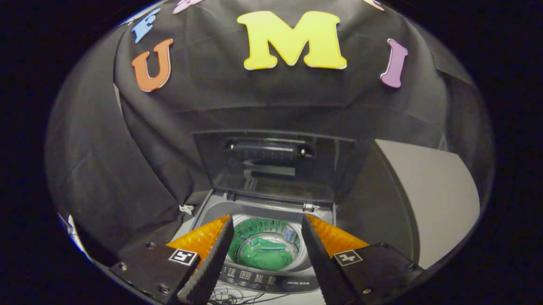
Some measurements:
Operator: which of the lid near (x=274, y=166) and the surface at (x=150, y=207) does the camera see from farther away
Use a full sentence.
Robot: For the lid near (x=274, y=166) versus the surface at (x=150, y=207), the deeper object is the surface at (x=150, y=207).
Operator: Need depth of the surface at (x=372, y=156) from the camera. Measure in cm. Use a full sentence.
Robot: From the viewpoint of this photo, the surface at (x=372, y=156) is 26.3 centimetres away.
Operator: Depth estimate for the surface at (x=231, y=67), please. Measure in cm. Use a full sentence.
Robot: The distance from the camera to the surface at (x=231, y=67) is 46.0 centimetres.
